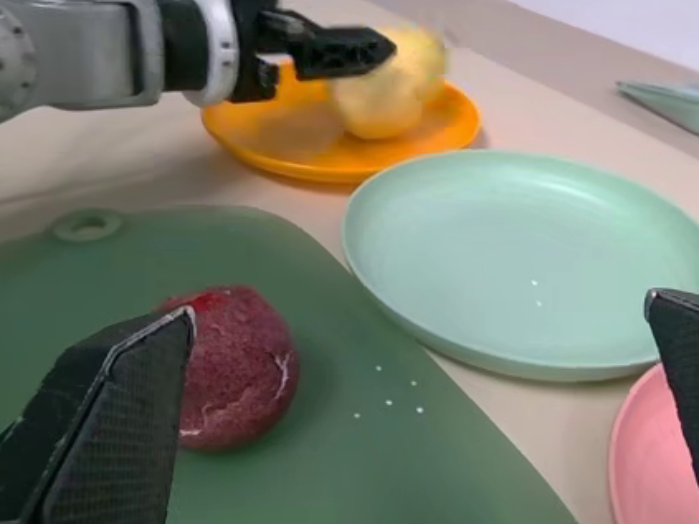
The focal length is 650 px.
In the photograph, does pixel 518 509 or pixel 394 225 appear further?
pixel 394 225

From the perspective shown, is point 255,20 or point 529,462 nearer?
point 529,462

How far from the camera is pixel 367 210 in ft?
1.228

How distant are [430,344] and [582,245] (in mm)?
132

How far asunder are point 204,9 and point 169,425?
0.310m

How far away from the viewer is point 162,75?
343 mm

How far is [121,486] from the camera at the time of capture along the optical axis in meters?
0.072

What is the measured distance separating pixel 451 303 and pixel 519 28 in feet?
1.704

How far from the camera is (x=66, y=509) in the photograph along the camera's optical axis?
6.0 centimetres

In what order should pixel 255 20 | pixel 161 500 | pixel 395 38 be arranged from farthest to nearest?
pixel 395 38 > pixel 255 20 > pixel 161 500

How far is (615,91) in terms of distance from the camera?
58.1 cm

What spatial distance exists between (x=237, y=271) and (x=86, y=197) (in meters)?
0.122

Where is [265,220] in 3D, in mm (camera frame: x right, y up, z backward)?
(-48, 23, -376)

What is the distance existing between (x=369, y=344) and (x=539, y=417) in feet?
0.260

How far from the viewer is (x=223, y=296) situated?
0.230 m

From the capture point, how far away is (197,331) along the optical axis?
21.6 cm

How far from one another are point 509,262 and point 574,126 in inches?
8.24

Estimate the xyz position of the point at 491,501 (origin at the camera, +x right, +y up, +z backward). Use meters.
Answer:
(0.050, -0.085, -0.227)

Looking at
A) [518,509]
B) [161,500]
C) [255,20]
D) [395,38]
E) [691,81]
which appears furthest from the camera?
[691,81]

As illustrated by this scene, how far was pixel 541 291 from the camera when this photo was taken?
32.9 cm

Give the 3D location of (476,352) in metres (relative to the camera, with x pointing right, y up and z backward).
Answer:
(0.053, -0.038, -0.269)

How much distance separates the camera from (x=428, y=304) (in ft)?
1.033

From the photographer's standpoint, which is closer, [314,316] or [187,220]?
[314,316]
